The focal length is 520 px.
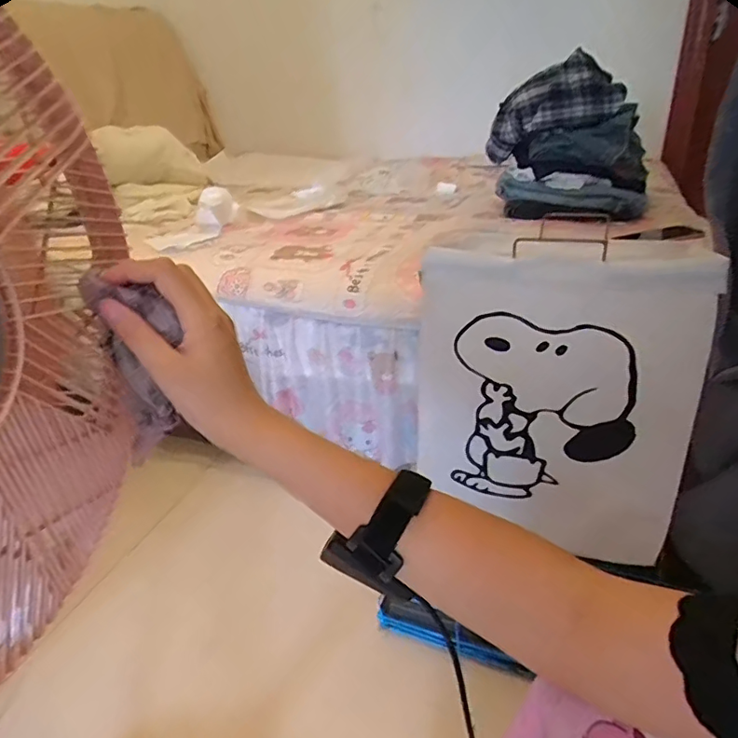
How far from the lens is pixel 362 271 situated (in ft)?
3.19

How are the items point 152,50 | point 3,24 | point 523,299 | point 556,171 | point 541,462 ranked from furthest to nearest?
point 152,50
point 556,171
point 541,462
point 523,299
point 3,24

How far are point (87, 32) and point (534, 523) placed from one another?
2184mm

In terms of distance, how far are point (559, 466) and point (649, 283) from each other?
29.2cm

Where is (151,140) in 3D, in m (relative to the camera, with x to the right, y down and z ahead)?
(-0.677, -0.712, 1.609)

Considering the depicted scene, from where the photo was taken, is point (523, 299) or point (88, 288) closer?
point (88, 288)

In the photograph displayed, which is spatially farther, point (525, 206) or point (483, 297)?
point (525, 206)

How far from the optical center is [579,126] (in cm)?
104.3

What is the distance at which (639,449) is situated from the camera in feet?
2.21

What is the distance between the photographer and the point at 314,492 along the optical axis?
33.9 centimetres

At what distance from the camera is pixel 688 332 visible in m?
0.59

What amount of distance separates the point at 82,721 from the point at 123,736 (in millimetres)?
89

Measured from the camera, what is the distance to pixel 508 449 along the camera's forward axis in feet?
2.49

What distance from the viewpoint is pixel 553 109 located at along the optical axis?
1079 mm

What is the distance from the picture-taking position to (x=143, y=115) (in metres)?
2.03

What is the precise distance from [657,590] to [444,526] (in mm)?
119

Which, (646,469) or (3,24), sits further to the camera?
(646,469)

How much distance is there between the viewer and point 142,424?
0.36 m

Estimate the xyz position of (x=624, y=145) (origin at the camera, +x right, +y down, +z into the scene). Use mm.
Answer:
(513, -447, 1036)

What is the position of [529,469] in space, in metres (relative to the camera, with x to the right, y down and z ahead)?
(0.235, 0.147, 0.757)

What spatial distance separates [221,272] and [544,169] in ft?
2.35

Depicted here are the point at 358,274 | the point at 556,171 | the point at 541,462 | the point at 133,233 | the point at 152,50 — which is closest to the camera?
the point at 541,462

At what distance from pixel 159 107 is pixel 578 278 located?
205.0 cm
